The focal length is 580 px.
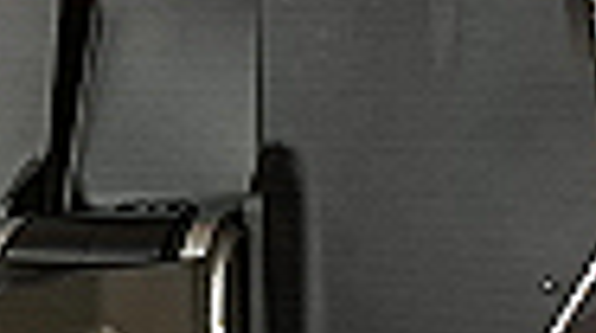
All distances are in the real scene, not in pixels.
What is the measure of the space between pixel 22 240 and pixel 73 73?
215 mm

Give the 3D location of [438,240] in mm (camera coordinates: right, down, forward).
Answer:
(91, 48, 396)

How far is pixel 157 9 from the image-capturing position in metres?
0.516

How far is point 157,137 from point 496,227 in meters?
0.273

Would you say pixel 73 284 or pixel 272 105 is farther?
pixel 272 105

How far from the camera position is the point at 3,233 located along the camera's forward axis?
1.128ft

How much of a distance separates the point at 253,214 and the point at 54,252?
0.124 m

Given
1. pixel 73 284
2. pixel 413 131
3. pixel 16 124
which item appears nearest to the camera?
pixel 73 284

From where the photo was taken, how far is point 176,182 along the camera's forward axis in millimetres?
473

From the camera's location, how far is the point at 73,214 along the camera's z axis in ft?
1.176

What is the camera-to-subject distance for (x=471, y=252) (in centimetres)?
39.3

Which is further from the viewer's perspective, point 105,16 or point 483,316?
point 105,16

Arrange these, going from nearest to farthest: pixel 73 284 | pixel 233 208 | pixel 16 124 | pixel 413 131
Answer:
pixel 73 284
pixel 233 208
pixel 413 131
pixel 16 124

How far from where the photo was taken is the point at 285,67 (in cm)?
43.1

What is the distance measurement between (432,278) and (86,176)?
0.298 meters

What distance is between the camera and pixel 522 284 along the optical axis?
0.385 meters

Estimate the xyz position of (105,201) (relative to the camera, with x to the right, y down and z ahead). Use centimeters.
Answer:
(-16.6, 3.1, 48.5)

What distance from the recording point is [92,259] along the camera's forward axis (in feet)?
1.073

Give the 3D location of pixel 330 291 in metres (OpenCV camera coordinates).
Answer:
(0.020, 0.084, 0.395)

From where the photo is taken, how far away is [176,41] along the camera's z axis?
505 mm

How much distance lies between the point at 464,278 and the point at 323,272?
0.294ft

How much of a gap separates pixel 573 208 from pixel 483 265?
0.213 feet

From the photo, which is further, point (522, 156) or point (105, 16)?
point (105, 16)
